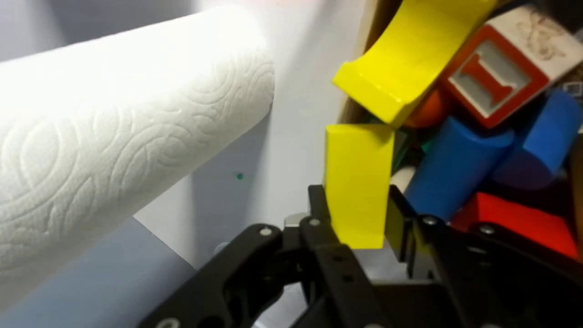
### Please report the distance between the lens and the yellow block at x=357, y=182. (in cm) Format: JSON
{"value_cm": 16.1}

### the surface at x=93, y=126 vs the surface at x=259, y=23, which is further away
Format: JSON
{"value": "surface at x=259, y=23"}

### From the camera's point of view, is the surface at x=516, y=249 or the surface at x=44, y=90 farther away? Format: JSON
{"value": "surface at x=44, y=90"}

